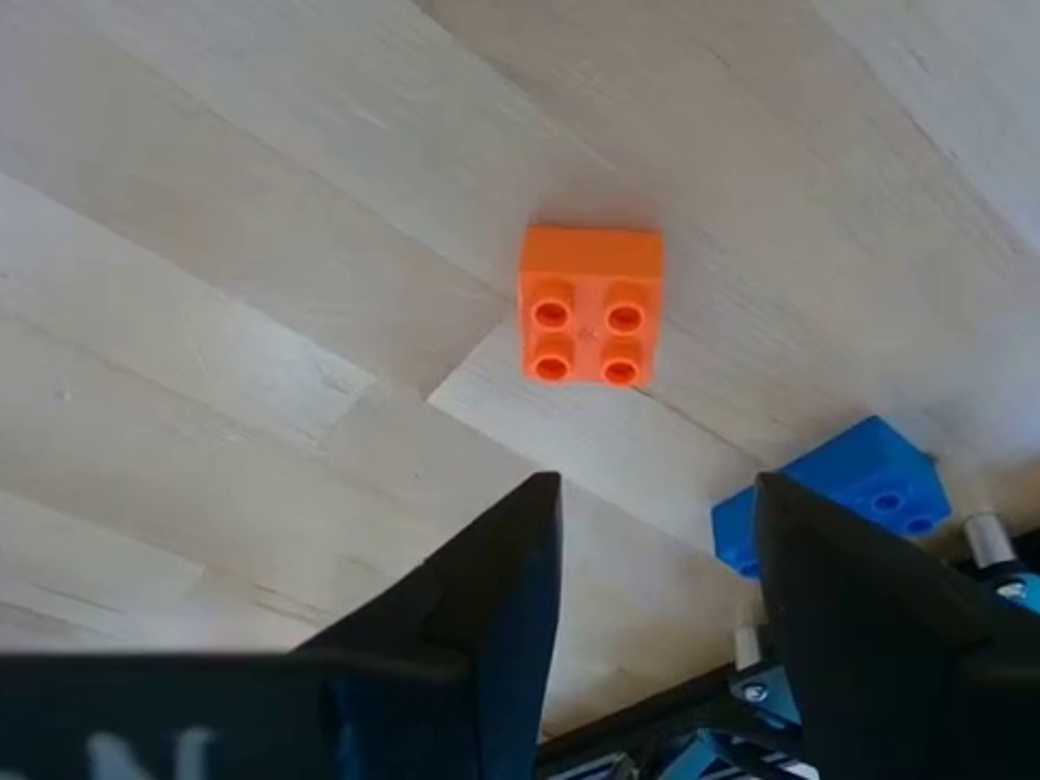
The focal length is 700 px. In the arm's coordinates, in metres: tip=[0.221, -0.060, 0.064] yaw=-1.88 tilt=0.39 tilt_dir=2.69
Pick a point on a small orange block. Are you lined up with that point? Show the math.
Small orange block: pixel (590, 269)
Going straight down, the gripper lands at: (662, 269)
Gap right in the picture ≈ -0.016 m
Gap up in the picture ≈ 0.001 m
Picture right, in the arm's axes = (cos(yaw), sin(yaw)) = (cos(-1.88), sin(-1.88)) = (-0.304, -0.953)
Picture up, in the arm's axes = (-sin(yaw), cos(yaw)) = (0.953, -0.304)
Move = gap right × picture right + gap up × picture up = -0.016 × (-0.304, -0.953) + 0.001 × (0.953, -0.304) = (0.006, 0.015) m
Goal = tip + move = (0.221, -0.060) + (0.006, 0.015) = (0.227, -0.045) m
Length of the move = √(0.006² + 0.015²) = 0.016 m
Lined up (within 0.02 m)? 0.016 < 0.02, so yes
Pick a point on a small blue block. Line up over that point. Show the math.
Small blue block: pixel (865, 469)
Going straight down, the gripper lands at: (662, 269)
Gap right in the picture ≈ 0.063 m
Gap up in the picture ≈ -0.065 m
Picture right, in the arm's axes = (cos(yaw), sin(yaw)) = (cos(-1.88), sin(-1.88)) = (-0.304, -0.953)
Picture up, in the arm's axes = (-sin(yaw), cos(yaw)) = (0.953, -0.304)
Move = gap right × picture right + gap up × picture up = 0.063 × (-0.304, -0.953) + (-0.065) × (0.953, -0.304) = (-0.081, -0.040) m
Goal = tip + move = (0.221, -0.060) + (-0.081, -0.040) = (0.140, -0.100) m
Length of the move = √((-0.081)² + (-0.040)²) = 0.090 m
Lined up before moving (within 0.02 m)? 0.090 ≥ 0.02, so no
